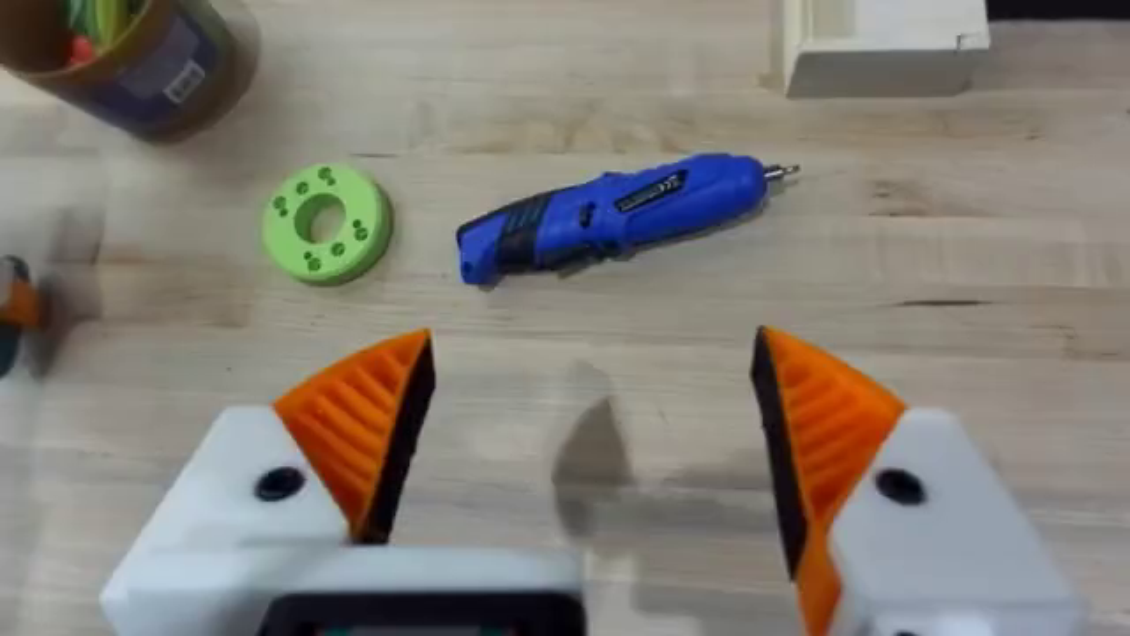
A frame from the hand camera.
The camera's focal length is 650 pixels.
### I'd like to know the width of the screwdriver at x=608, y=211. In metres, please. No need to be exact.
approximately 0.05 m

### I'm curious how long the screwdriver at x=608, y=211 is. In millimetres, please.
approximately 230 mm

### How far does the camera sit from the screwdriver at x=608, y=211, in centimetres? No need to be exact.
approximately 40 cm

